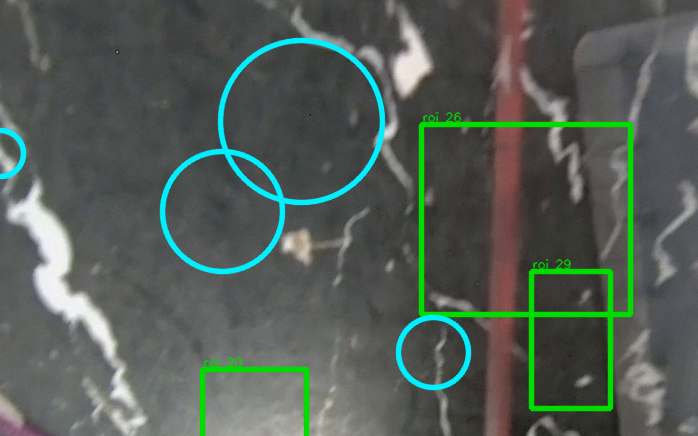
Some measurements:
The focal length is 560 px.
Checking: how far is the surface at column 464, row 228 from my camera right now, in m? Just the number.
0.081
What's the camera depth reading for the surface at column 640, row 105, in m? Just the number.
0.072
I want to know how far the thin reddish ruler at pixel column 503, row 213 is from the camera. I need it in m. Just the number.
0.079
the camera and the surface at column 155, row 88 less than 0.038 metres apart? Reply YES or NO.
NO
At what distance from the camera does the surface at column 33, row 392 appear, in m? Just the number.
0.105
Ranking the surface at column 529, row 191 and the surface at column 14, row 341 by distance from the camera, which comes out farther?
surface at column 14, row 341
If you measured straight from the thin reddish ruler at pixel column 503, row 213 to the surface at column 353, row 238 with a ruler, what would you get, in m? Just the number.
0.023
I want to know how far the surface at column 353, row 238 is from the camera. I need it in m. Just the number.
0.086
